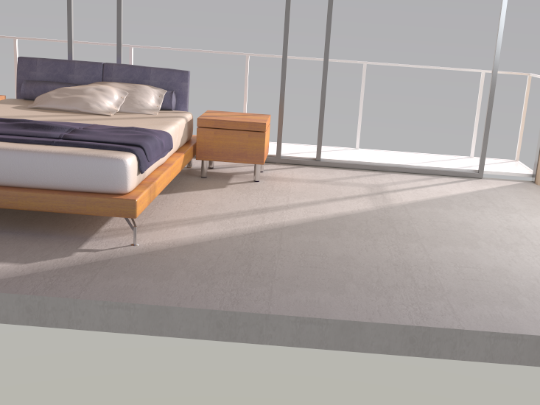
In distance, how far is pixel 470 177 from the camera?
22.3ft

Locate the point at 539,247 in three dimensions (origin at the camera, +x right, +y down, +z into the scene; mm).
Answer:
(1961, 325, 4695)

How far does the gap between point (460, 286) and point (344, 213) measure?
4.96ft

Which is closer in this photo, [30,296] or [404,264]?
[30,296]

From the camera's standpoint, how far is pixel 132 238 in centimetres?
439

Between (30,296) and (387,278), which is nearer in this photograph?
(30,296)

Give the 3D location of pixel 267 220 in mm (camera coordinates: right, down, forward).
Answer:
(-21, 136, 4939)

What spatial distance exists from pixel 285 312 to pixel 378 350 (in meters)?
0.52

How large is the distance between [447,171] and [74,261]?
4208 mm

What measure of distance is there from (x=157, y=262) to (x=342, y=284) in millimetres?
1122

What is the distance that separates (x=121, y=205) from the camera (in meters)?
4.19

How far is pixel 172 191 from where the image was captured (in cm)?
558

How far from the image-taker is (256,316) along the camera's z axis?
11.1 ft

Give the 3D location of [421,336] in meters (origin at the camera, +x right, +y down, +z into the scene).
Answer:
(0.78, 0.69, 3.36)

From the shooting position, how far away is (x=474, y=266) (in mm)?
4235

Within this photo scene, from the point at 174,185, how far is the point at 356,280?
7.92 ft

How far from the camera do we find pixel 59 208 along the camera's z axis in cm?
423

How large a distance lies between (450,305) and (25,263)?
245cm

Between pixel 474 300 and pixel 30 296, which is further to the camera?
pixel 474 300

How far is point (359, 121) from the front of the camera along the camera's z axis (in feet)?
24.6

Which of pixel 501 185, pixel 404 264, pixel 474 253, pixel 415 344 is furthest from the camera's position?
pixel 501 185

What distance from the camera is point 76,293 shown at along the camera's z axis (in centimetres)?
351

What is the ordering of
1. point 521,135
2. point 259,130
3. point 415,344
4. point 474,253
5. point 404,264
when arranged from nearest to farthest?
1. point 415,344
2. point 404,264
3. point 474,253
4. point 259,130
5. point 521,135
